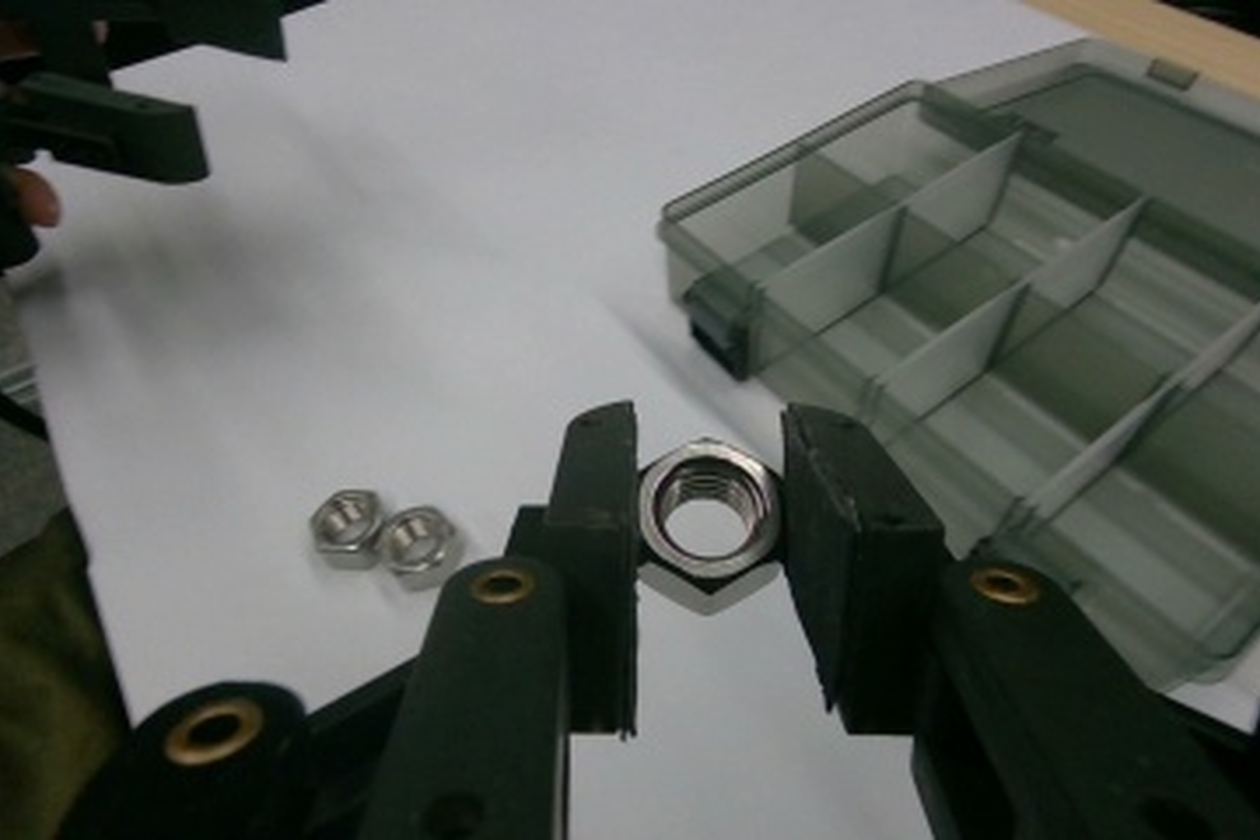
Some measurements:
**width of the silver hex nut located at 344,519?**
0.018m

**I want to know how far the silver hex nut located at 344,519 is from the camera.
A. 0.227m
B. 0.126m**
A

